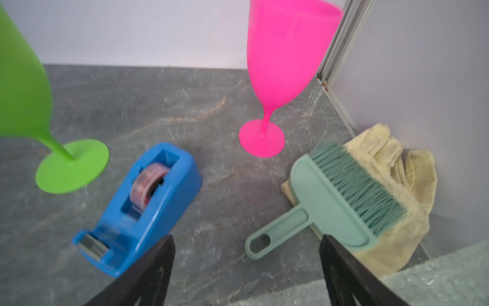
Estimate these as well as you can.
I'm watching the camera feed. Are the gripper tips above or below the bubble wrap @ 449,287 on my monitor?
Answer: above
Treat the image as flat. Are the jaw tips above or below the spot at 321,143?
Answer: below
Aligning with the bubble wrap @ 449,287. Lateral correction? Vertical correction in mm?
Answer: 190 millimeters to the right, then 93 millimeters down
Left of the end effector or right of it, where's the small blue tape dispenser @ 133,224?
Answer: left
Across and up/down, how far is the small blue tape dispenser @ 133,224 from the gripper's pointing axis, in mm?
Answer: 103 millimeters to the left, then 39 millimeters down
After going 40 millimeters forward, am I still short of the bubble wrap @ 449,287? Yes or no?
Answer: no
